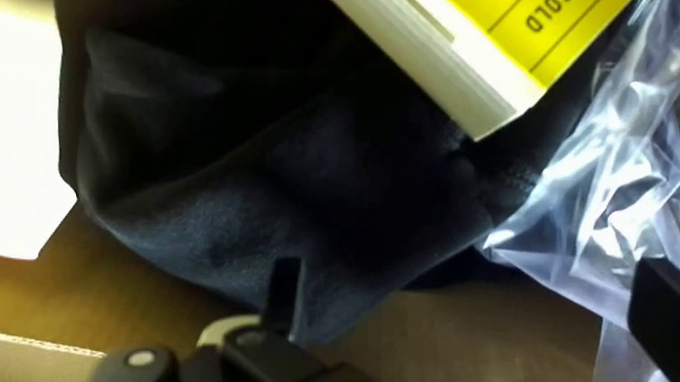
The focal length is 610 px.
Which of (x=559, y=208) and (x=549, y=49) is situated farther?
(x=559, y=208)

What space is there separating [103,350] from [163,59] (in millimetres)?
114

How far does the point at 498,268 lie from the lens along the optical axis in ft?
1.046

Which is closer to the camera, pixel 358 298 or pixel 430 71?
pixel 430 71

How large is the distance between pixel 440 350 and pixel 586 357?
0.078m

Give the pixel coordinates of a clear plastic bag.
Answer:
(653, 171)

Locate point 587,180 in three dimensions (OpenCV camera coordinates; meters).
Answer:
(0.103, -0.004, 0.249)

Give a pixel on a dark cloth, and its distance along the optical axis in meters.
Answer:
(289, 163), 0.218 meters

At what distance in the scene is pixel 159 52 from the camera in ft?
0.771

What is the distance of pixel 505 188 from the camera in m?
0.216

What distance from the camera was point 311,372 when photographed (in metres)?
0.099

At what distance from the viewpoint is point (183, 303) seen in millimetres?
256

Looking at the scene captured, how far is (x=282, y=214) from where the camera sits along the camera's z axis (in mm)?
220

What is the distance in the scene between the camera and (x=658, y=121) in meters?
0.240

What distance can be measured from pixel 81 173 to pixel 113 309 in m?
0.056

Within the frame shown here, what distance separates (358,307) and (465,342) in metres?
0.091

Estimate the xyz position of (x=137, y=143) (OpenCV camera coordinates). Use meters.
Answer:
(-0.078, -0.018, 0.239)

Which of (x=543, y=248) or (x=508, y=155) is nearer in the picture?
(x=508, y=155)

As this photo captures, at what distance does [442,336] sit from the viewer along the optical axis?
0.978 feet
